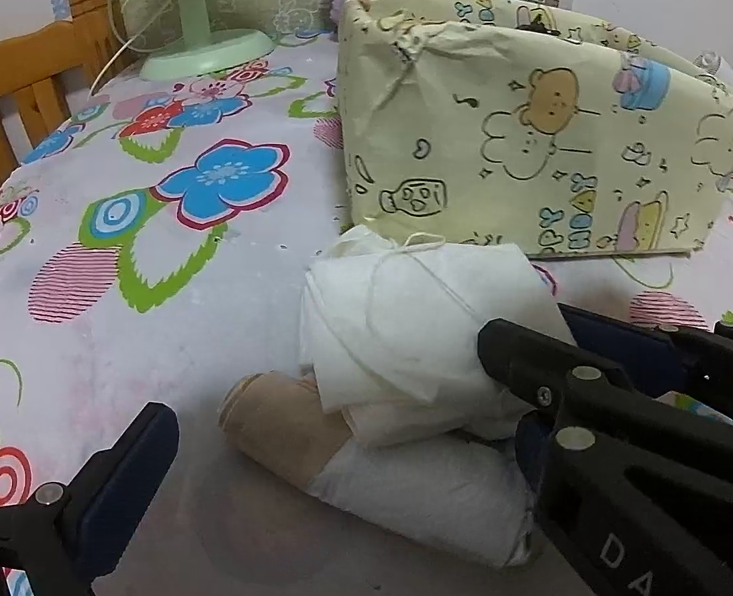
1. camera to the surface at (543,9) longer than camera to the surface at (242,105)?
No.
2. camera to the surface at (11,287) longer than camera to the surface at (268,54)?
No.
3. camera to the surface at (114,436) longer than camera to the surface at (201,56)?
No.
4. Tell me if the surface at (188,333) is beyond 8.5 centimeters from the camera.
Yes.
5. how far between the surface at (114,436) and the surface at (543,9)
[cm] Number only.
32.7
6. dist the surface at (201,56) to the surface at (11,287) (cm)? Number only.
33.9
